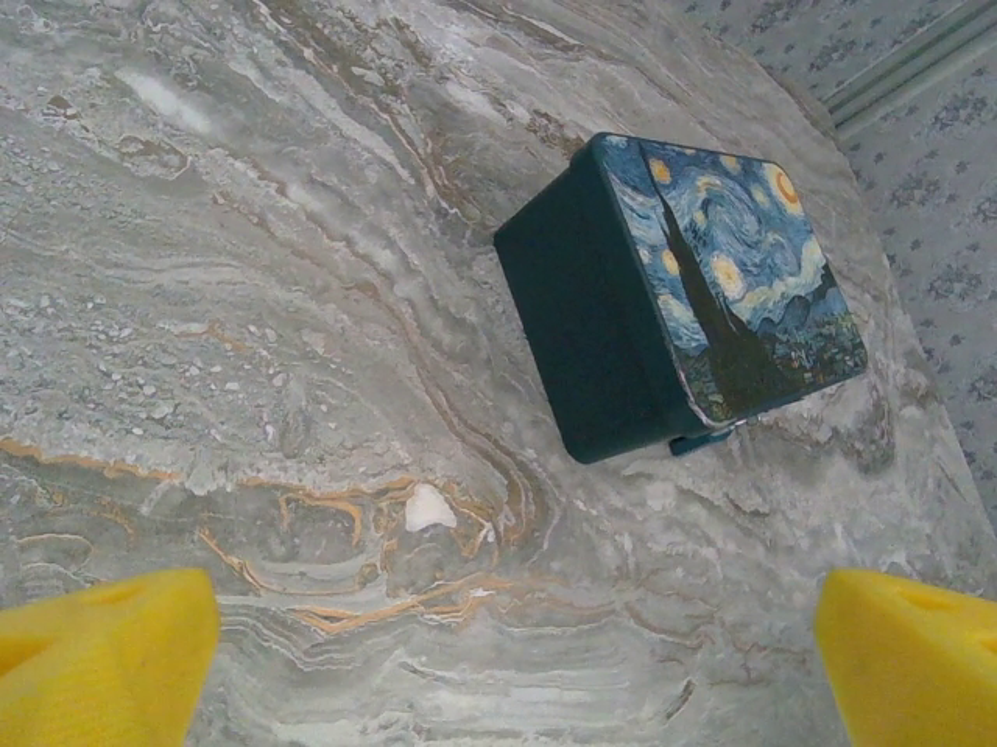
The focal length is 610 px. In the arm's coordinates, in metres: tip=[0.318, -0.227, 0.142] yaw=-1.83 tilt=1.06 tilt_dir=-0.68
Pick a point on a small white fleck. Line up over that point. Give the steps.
Small white fleck: at (430, 506)
Where the gripper would land: (270, 642)
Offset right in the image ≈ 0.051 m
Offset up in the image ≈ 0.050 m
Image right, in the arm's axes = (cos(yaw), sin(yaw)) = (cos(-1.83), sin(-1.83)) = (-0.256, -0.967)
Image up, in the arm's axes = (-sin(yaw), cos(yaw)) = (0.967, -0.256)
Move = offset right · image right + offset up · image up = 0.051 · (-0.256, -0.967) + 0.050 · (0.967, -0.256) = (0.035, -0.062) m
Goal = tip + move = (0.318, -0.227) + (0.035, -0.062) = (0.353, -0.289) m
Distance to move = √(0.035² + (-0.062)²) = 0.071 m
Lined up before moving (within 0.02 m)? 0.071 ≥ 0.02, so no
